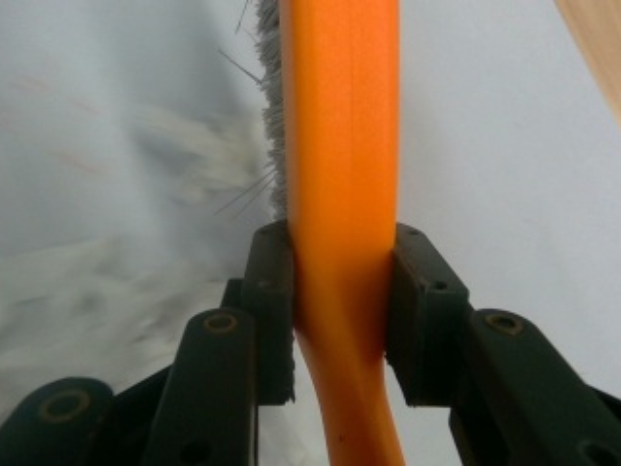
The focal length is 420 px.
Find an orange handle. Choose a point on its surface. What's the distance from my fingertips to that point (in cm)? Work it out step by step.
Where the fingertips would meet: at (331, 257), depth ≈ 11.2 cm
Orange handle: at (340, 33), depth ≈ 7.9 cm
Ahead = object depth − fingertip depth = 7.9 − 11.2 = -3.3 cm
Right of the fingertips ≈ -0.1 cm
Down from the fingertips ≈ -4.4 cm
Distance = √(ahead² + right² + down²) = √((-3.3)² + (-0.1)² + (-4.4)²) = 5.5 cm
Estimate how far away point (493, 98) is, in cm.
22.7
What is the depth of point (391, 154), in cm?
8.5
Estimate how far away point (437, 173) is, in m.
0.209
